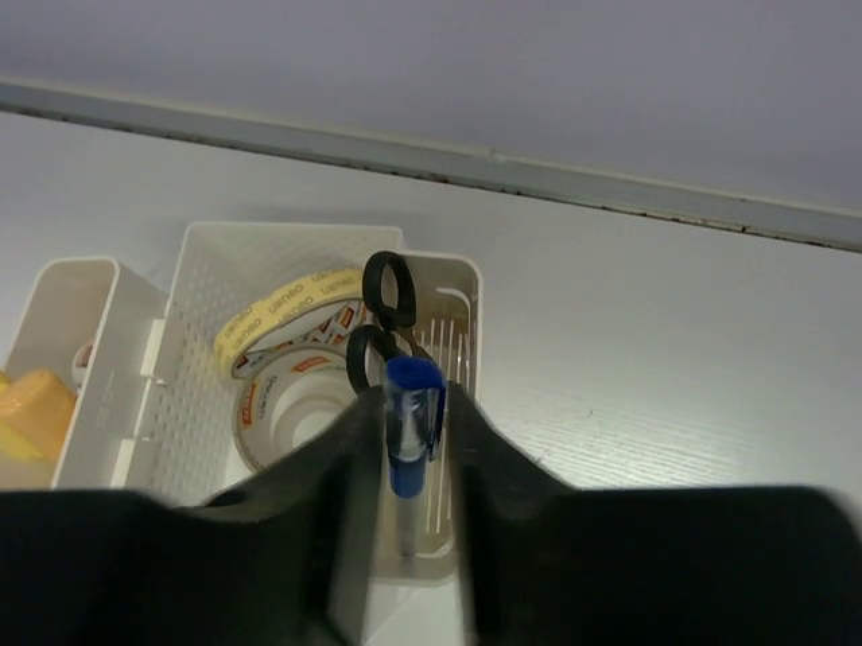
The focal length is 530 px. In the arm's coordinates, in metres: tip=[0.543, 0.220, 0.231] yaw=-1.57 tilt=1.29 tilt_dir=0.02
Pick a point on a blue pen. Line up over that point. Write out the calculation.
Blue pen: pixel (414, 384)
Spot straight below the gripper: (415, 395)
Offset right in the picture ≈ 0.003 m
Offset up in the picture ≈ -0.004 m
Picture right, in the arm's axes = (cos(yaw), sin(yaw)) = (cos(-1.57), sin(-1.57)) = (0.001, -1.000)
Picture up, in the arm's axes = (-sin(yaw), cos(yaw)) = (1.000, 0.001)
Move = offset right × picture right + offset up × picture up = 0.003 × (0.001, -1.000) + (-0.004) × (1.000, 0.001) = (-0.004, -0.003) m
Target = tip + move = (0.543, 0.220) + (-0.004, -0.003) = (0.539, 0.217) m
Length of the move = √((-0.004)² + (-0.003)²) = 0.005 m
Already lined up (within 0.02 m)? 0.005 < 0.02, so yes
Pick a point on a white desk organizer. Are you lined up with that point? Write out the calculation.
White desk organizer: pixel (151, 429)
Spot straight below the gripper: (415, 395)
Offset right in the picture ≈ -0.138 m
Offset up in the picture ≈ 0.016 m (measured parallel to the ground, though from here the point appears below the landing spot)
Picture right, in the arm's axes = (cos(yaw), sin(yaw)) = (cos(-1.57), sin(-1.57)) = (0.001, -1.000)
Picture up, in the arm's axes = (-sin(yaw), cos(yaw)) = (1.000, 0.001)
Move = offset right × picture right + offset up × picture up = -0.138 × (0.001, -1.000) + 0.016 × (1.000, 0.001) = (0.016, 0.138) m
Target = tip + move = (0.543, 0.220) + (0.016, 0.138) = (0.559, 0.358) m
Length of the move = √(0.016² + 0.138²) = 0.139 m
Lined up (within 0.02 m)? 0.139 ≥ 0.02, so no
